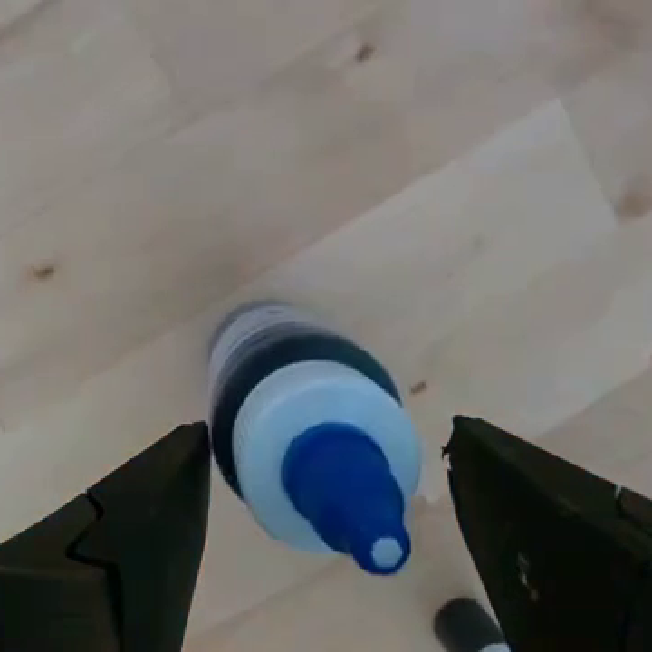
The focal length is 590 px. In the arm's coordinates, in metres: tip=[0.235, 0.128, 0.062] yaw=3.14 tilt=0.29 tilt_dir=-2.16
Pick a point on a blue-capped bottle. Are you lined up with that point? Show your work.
Blue-capped bottle: pixel (312, 444)
Spot straight below the gripper: (325, 433)
Gap right in the picture: about -0.008 m
Gap up in the picture: about 0.006 m
Picture right, in the arm's axes = (cos(yaw), sin(yaw)) = (cos(3.14), sin(3.14)) = (-1.000, 0.002)
Picture up, in the arm's axes = (-sin(yaw), cos(yaw)) = (-0.002, -1.000)
Move = gap right * picture right + gap up * picture up = -0.008 * (-1.000, 0.002) + 0.006 * (-0.002, -1.000) = (0.008, -0.006) m
New position = tip + move = (0.235, 0.128) + (0.008, -0.006) = (0.243, 0.122) m
Length of the move = sqrt(0.008^2 + (-0.006)^2) = 0.010 m
Lined up (within 0.02 m)? 0.010 < 0.02, so yes
